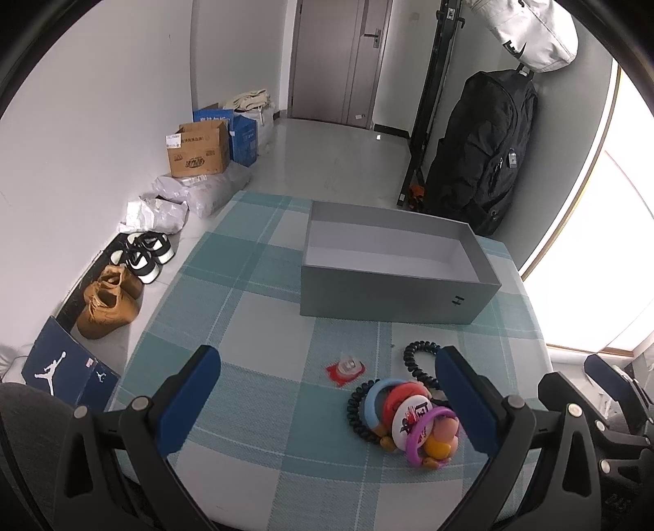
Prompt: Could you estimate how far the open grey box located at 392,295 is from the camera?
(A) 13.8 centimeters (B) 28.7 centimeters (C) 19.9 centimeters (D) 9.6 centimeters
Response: C

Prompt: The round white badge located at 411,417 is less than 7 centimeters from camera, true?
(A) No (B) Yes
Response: A

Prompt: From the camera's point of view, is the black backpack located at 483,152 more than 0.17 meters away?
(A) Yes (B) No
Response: A

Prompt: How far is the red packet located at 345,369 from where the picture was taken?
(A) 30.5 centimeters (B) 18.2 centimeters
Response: B

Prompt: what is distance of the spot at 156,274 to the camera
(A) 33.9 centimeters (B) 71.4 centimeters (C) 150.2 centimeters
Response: B

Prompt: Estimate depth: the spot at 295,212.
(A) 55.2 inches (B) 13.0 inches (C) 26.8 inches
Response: B

